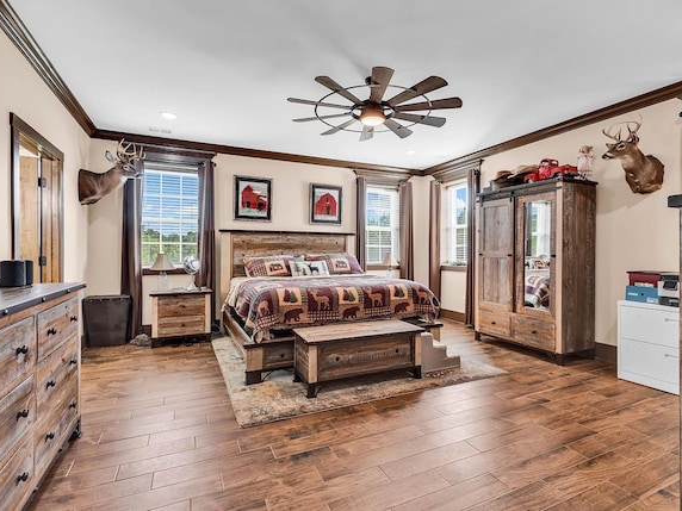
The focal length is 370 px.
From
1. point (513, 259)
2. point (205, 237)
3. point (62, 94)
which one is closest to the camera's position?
point (62, 94)

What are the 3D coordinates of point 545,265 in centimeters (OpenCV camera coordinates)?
(219, 10, 392)

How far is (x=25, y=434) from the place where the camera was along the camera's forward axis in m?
1.55

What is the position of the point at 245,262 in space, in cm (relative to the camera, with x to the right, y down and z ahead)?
(-135, 10, 522)

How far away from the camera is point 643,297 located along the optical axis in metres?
3.26

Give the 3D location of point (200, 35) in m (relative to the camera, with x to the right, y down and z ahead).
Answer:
(-0.98, -1.54, 2.60)

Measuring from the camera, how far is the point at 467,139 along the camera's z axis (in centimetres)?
488

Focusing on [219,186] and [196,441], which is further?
[219,186]

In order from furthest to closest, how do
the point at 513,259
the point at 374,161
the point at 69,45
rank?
1. the point at 374,161
2. the point at 513,259
3. the point at 69,45

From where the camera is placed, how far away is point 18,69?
2616mm

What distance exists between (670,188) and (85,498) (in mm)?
4806

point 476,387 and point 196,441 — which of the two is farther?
point 476,387

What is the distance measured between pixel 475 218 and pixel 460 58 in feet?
9.55

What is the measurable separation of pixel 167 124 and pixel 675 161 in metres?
5.25

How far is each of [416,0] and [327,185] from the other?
3822mm

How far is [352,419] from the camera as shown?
253 centimetres

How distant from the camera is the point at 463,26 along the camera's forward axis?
245cm

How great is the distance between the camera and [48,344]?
1.80 metres

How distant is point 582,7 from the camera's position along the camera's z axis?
2233 mm

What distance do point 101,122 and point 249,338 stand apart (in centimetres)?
322

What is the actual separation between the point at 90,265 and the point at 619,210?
20.0 ft

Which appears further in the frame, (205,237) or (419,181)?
(419,181)

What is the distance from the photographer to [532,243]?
405 cm
